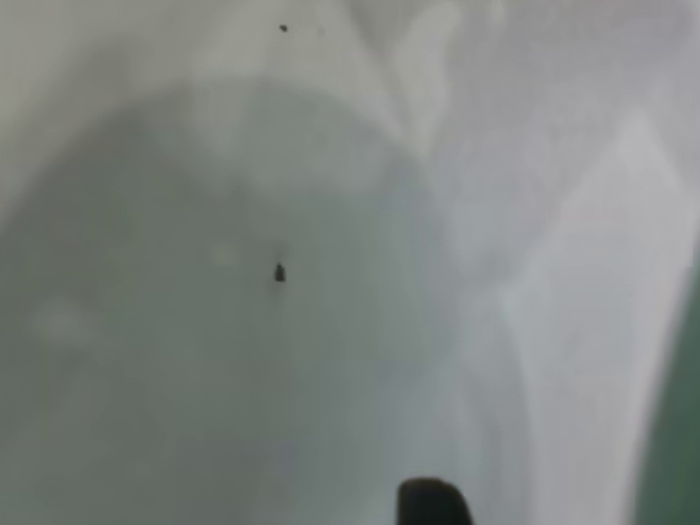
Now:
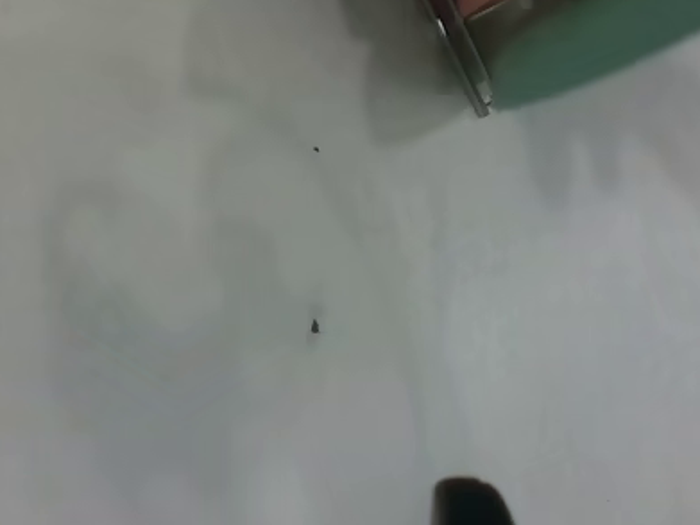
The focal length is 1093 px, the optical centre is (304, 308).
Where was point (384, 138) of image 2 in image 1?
[374, 8]
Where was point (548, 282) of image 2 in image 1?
[570, 194]
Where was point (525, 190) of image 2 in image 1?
[545, 78]
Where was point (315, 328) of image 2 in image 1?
[280, 275]
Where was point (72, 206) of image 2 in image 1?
out of view
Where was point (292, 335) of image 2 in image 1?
[249, 285]
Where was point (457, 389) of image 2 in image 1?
[462, 337]
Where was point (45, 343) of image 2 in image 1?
out of view
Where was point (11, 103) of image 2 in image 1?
out of view
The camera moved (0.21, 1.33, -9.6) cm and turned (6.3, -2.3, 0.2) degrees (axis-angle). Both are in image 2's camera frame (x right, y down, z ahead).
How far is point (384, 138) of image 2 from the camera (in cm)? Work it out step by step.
Same point in image 1: (374, 8)
Lens distortion: small
Without the rotation = (374, 8) rotated by (-6.3, 2.3, -0.2) degrees = (415, 133)
Disparity in x = 415 - 384 = 31 px
Pixels from centre = 415 - 304 = 111 px
Depth = (focal length * move right - pixels from centre * move ahead) / disparity = (1093 * 0.21 - 111 * (-9.6)) / 31 = (229.53 - (-1065.6)) / 31 = 1295.13 / 31 = 41.8 cm
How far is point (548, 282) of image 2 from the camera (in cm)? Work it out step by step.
Same point in image 1: (570, 194)
Lens distortion: small
Without the rotation = (570, 194) rotated by (-6.3, 2.3, -0.2) degrees = (615, 313)
Disparity in x = 615 - 548 = 67 px
Pixels from centre = 615 - 304 = 311 px
Depth = (focal length * move right - pixels from centre * move ahead) / disparity = (1093 * 0.21 - 311 * (-9.6)) / 67 = (229.53 - (-2985.6)) / 67 = 3215.13 / 67 = 48.0 cm
